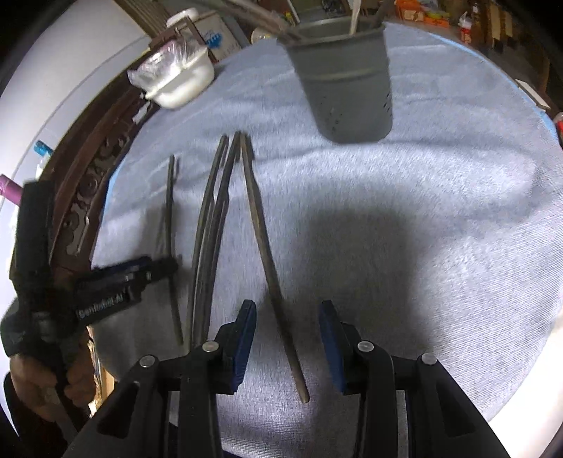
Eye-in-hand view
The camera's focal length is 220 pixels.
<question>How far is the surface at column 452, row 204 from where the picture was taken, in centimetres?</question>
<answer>About 11.8 centimetres from the camera.</answer>
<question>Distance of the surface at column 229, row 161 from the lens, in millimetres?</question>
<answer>Depth: 206 millimetres.</answer>
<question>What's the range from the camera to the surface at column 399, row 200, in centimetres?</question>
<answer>It's about 13.5 centimetres away.</answer>
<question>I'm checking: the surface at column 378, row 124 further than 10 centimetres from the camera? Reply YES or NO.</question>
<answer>YES</answer>
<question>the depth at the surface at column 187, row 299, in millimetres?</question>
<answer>About 171 millimetres.</answer>
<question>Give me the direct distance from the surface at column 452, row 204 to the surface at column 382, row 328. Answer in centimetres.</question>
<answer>9.9 centimetres or so.</answer>
